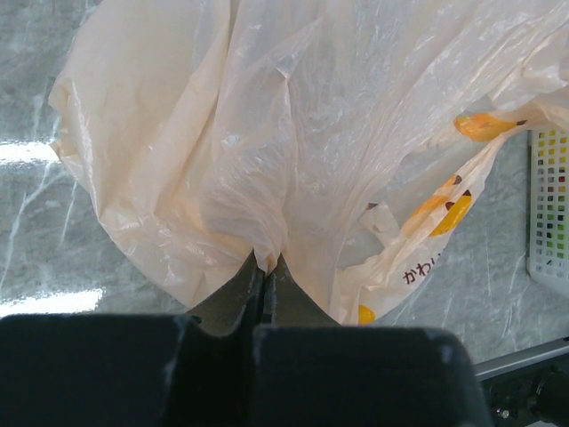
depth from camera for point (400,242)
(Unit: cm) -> Looks like 25.6 centimetres.
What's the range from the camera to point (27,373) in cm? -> Depth: 3.1 centimetres.
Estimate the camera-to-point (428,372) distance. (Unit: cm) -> It's 3.1 centimetres away.
